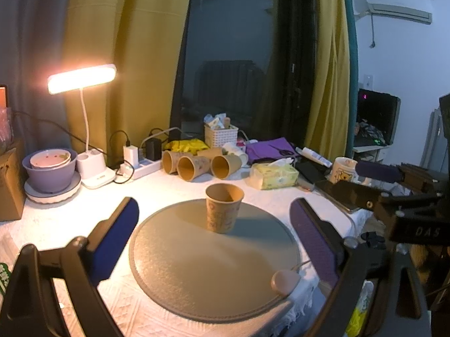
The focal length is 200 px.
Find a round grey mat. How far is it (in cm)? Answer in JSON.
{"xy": [214, 266], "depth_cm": 29.7}
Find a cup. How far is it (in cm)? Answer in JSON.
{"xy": [224, 212], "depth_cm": 35.4}
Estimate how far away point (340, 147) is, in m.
1.138
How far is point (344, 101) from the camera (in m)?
1.077
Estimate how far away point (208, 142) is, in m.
0.753
